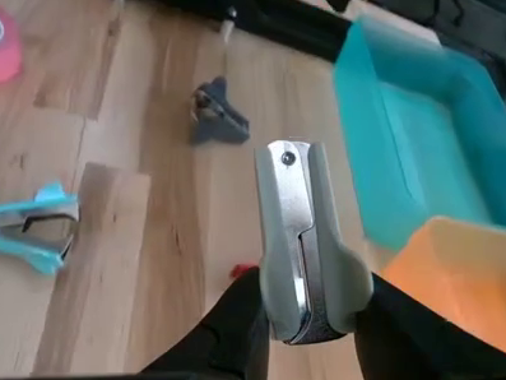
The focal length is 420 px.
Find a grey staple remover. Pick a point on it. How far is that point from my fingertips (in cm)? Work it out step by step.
Where the fingertips would meet: pixel (314, 285), depth ~ 10.9 cm
Grey staple remover: pixel (297, 246), depth ~ 9.5 cm
Forward = object depth - fingertip depth = 9.5 - 10.9 = -1.4 cm
Right of the fingertips ~ -0.5 cm
Down from the fingertips ~ -1.1 cm
Distance = sqrt(forward**2 + right**2 + down**2) = sqrt((-1.4)**2 + (-0.5)**2 + (-1.1)**2) = 1.8 cm
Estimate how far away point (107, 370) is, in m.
0.22
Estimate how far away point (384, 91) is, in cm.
49.8
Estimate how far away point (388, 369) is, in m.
0.08
